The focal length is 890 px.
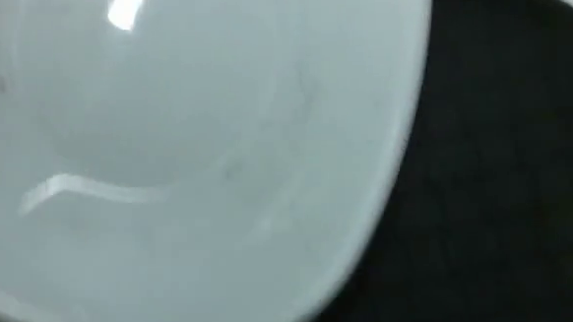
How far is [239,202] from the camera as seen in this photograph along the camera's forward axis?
0.671 feet

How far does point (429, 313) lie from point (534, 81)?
5.9 centimetres

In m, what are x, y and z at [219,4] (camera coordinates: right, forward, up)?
(-0.016, 0.213, 0.037)

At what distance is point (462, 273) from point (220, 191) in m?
0.060

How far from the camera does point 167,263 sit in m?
0.199

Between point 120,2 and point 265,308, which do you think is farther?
point 120,2

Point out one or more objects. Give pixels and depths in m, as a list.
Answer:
- small bluish-white dish [132,91]: 0.214 m
- black tray [565,219]: 0.211 m

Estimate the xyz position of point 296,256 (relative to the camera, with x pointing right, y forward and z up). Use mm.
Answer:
(2, 188, -20)

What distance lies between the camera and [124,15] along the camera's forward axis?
8.40 inches

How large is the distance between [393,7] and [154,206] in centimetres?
7.2

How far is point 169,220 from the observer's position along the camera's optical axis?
0.680 feet

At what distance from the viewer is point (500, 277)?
212mm

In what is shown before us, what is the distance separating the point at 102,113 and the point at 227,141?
31 millimetres

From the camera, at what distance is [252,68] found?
21.2cm

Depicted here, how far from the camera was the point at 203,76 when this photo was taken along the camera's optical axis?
213mm

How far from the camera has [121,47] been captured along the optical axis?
0.214m

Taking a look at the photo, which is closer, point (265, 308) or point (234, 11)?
point (265, 308)
